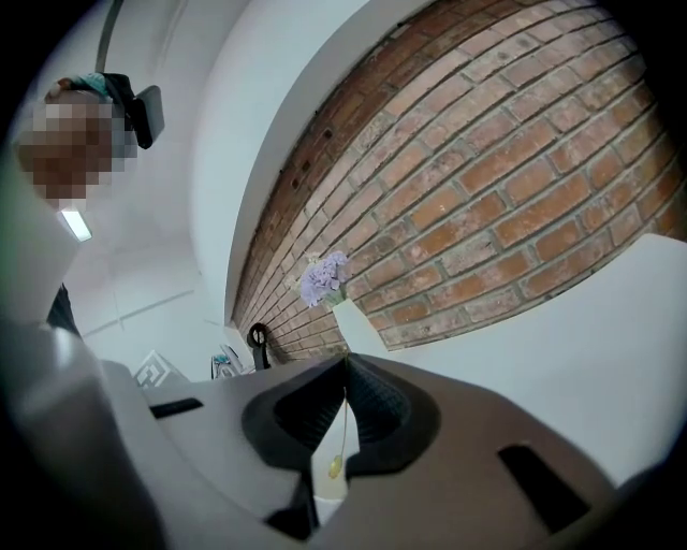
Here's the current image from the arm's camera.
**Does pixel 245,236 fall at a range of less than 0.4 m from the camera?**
No

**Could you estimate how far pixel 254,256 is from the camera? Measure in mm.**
About 869 mm

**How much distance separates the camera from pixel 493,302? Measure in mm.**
About 268 mm

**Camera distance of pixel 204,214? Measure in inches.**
About 37.8 in

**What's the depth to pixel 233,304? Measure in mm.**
About 1490 mm

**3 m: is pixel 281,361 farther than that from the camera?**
No

